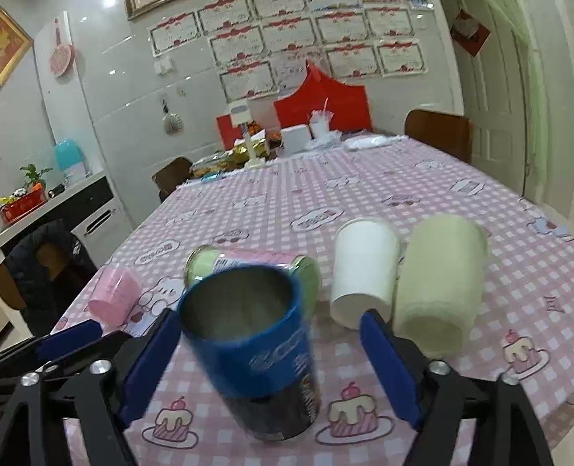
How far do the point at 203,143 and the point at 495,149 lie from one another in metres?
2.235

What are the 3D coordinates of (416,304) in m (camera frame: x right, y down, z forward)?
(0.087, 0.047, 0.164)

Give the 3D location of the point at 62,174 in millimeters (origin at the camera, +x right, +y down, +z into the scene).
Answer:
(-1318, -359, 1197)

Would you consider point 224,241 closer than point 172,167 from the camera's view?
Yes

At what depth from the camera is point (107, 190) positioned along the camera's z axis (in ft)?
4.464

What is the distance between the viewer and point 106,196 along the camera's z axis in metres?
1.348

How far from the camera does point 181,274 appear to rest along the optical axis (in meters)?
0.388

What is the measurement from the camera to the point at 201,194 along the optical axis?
743mm

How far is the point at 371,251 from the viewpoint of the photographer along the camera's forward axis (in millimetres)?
233

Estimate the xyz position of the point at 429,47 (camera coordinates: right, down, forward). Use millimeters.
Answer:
(794, -1007, 1092)

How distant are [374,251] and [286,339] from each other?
0.143 meters

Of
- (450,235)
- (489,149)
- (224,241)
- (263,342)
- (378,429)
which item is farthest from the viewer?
(489,149)

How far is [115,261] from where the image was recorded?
1.572ft

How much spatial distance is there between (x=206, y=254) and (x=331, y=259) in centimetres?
15.1

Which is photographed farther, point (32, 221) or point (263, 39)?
point (263, 39)

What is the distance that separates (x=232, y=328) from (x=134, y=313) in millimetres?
245

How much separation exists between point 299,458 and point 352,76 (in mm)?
1451

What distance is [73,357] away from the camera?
0.087m

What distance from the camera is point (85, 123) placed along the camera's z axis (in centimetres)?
121.1

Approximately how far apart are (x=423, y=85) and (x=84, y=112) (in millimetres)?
1928

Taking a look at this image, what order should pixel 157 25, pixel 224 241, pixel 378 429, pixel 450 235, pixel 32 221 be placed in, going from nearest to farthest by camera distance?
1. pixel 378 429
2. pixel 450 235
3. pixel 224 241
4. pixel 32 221
5. pixel 157 25

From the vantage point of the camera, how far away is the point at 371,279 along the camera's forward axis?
0.211m

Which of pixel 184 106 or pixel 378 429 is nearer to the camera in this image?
pixel 378 429
